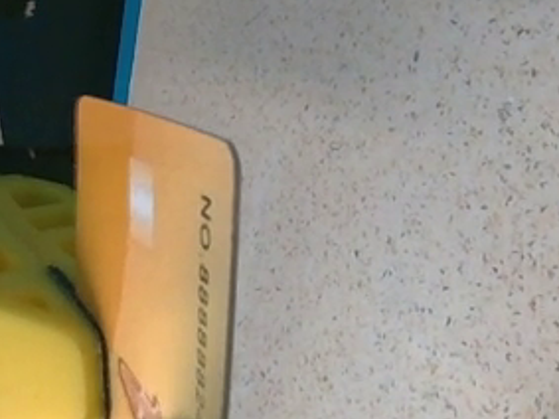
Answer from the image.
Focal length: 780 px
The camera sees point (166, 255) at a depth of 8.9 cm.
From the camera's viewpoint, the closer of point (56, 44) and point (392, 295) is point (392, 295).
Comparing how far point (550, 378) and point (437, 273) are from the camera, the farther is point (437, 273).
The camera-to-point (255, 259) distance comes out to 50.5 cm.
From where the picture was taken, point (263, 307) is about 49.3 cm away.
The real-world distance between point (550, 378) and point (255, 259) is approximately 23.2 cm.
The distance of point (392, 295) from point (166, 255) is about 30.9 cm.
